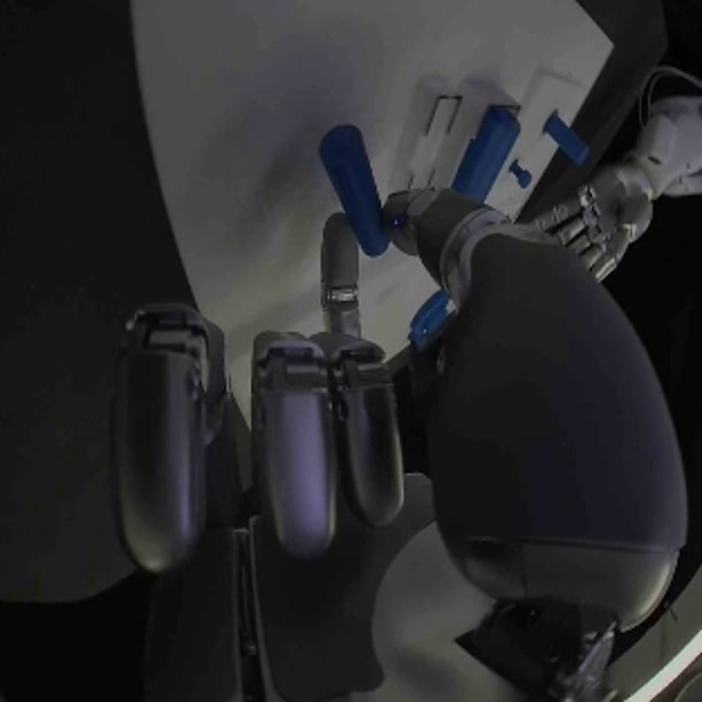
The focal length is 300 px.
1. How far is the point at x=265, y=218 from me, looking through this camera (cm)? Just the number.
13
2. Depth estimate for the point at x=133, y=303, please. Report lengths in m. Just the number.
0.12
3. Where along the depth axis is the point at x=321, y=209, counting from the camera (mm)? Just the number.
143
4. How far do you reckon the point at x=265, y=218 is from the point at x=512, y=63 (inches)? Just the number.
6
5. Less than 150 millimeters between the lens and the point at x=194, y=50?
yes
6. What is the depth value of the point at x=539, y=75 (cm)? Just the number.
15
